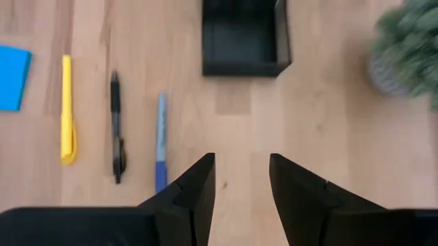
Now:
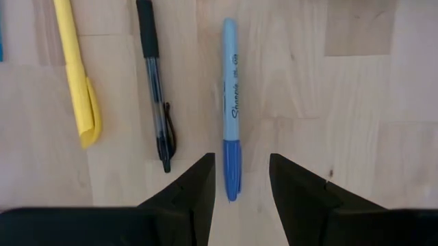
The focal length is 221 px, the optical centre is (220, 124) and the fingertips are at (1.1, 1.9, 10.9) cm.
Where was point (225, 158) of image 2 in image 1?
[156, 173]
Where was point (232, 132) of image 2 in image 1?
[161, 157]
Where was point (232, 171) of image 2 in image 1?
[160, 181]
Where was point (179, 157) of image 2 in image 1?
[127, 174]
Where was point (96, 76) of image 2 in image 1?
[79, 123]
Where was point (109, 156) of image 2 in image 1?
[78, 174]
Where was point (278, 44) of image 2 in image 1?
[190, 107]
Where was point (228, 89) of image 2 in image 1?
[159, 131]
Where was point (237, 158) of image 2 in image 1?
[163, 172]
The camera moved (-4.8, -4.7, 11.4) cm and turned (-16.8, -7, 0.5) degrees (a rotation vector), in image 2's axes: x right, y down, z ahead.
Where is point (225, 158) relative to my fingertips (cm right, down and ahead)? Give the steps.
Same point in image 1: (156, 173)
Lens distortion: small
Without the rotation = (156, 173) rotated by (16.8, 7, -0.5) degrees = (186, 107)
Disparity in y = 107 - 158 = -51 px
Pixels from centre = 107 - 124 = -17 px
Depth = (focal length · move down - pixels from centre · move ahead) / disparity = (221 · (-4.7) - (-17) · 11.4) / (-51) = (-1038.7 - (-193.8)) / (-51) = -844.9 / (-51) = 16.6 cm
Right of the camera = (x - centre x) · depth / focal length = (225 - 220) · 16.6 / 221 = 0.4 cm
Down from the camera = (y - centre y) · depth / focal length = (158 - 124) · 16.6 / 221 = 2.6 cm
Offset = (right, down, depth) - fingertips = (0.4, 2.6, 16.6) - (1.1, 1.9, 10.9) = (-0.7, 0.7, 5.7) cm
Is that point where the fingertips would close? no
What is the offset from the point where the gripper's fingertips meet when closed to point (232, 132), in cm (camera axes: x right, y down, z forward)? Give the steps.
Same point in image 1: (161, 157)
Lens distortion: small
Without the rotation = (161, 157) rotated by (16.8, 7, -0.5) degrees = (189, 92)
Disparity in x = 189 - 232 = -43 px
Pixels from centre = 189 - 220 = -31 px
Depth = (focal length · move right - pixels from centre · move ahead) / disparity = (221 · (-4.8) - (-31) · 11.4) / (-43) = (-1060.8 - (-353.4)) / (-43) = -707.4 / (-43) = 16.5 cm
Right of the camera = (x - centre x) · depth / focal length = (232 - 220) · 16.5 / 221 = 0.9 cm
Down from the camera = (y - centre y) · depth / focal length = (132 - 124) · 16.5 / 221 = 0.6 cm
Offset = (right, down, depth) - fingertips = (0.9, 0.6, 16.5) - (1.1, 1.9, 10.9) = (-0.2, -1.3, 5.6) cm
Is that point where the fingertips would close? no
